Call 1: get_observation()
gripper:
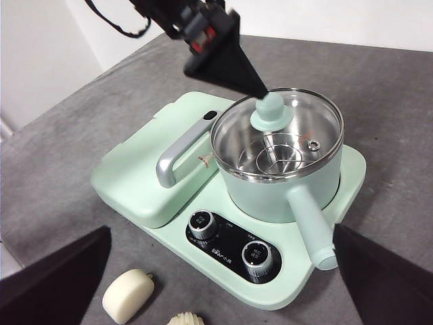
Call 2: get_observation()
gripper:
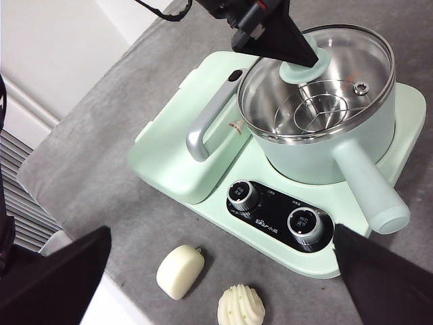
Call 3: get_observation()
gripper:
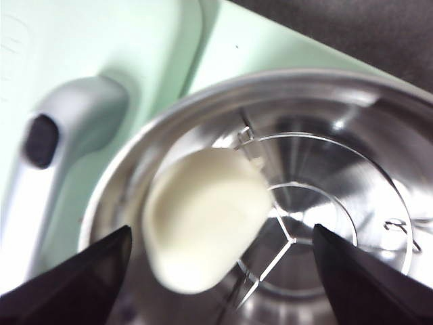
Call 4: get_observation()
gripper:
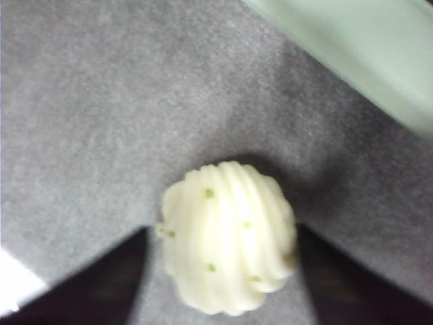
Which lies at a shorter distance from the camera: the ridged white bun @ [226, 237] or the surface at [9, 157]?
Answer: the ridged white bun @ [226, 237]
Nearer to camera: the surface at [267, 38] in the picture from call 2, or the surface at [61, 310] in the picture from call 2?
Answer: the surface at [61, 310] in the picture from call 2
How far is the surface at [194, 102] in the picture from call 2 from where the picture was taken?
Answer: 47.5 centimeters
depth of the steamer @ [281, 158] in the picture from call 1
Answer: 37.3 centimeters
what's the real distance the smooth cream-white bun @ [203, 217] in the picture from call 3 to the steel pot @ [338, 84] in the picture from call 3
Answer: 7.4 centimeters
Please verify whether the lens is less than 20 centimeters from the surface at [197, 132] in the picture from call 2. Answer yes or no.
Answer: no
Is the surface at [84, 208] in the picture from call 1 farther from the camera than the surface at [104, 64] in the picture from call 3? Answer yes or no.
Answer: yes
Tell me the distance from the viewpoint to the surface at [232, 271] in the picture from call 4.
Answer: 10.1 centimeters
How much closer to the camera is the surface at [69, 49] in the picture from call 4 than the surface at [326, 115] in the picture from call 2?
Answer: 19.5 centimeters
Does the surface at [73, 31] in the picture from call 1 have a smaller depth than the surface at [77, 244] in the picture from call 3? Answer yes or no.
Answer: no
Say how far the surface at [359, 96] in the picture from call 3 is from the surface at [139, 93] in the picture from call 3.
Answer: 9.9 centimeters
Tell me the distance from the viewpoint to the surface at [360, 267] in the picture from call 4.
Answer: 8.7 centimeters
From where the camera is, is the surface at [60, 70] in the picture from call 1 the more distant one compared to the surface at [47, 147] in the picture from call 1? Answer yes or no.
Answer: yes
